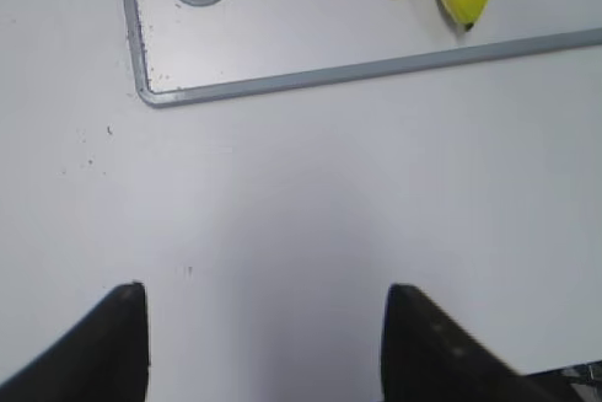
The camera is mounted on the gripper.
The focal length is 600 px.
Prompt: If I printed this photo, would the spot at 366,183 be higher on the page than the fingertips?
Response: yes

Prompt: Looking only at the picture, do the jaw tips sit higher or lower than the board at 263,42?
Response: lower

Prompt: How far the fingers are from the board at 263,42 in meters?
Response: 0.267 m

